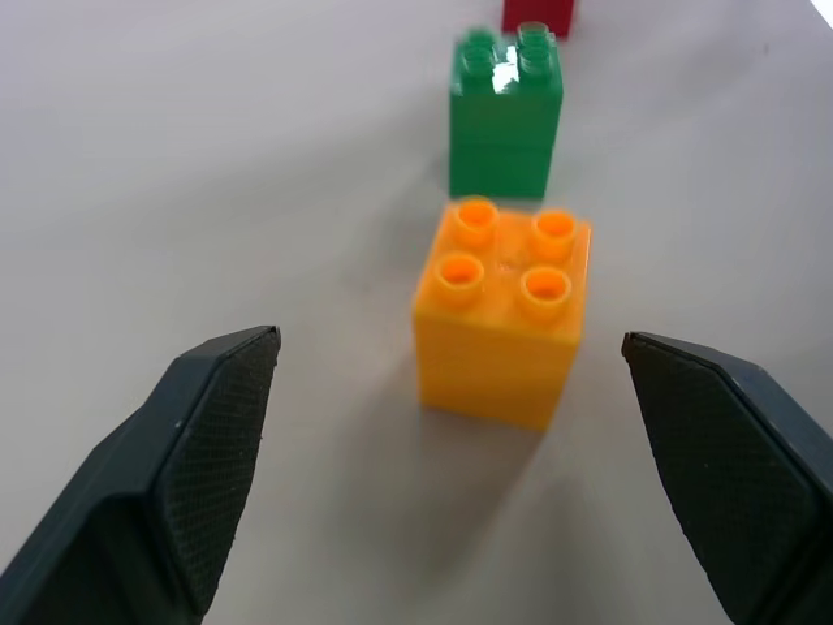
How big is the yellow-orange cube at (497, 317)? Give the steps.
Actual size ≈ 4.9 cm
Edges: (482, 416), (513, 212)
Size in the image = √((513 - 482)² + (416 - 212)²) = 206 px
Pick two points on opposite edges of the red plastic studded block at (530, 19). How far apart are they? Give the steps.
Actual size ≈ 3.1 cm
Edges: (503, 19), (573, 19)
Size in the image = 573 - 503 = 70 px
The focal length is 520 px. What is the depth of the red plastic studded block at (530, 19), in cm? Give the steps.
Depth = focal length × actual size / size in the image = 520 × 3.1 / 70 = 23.0 cm
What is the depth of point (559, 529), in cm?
11.0
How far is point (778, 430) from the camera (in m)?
0.062
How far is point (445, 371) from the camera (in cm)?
11.6
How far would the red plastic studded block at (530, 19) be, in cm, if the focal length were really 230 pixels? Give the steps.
Depth = focal length × actual size / size in the image = 230 × 3.1 / 70 = 10.2 cm
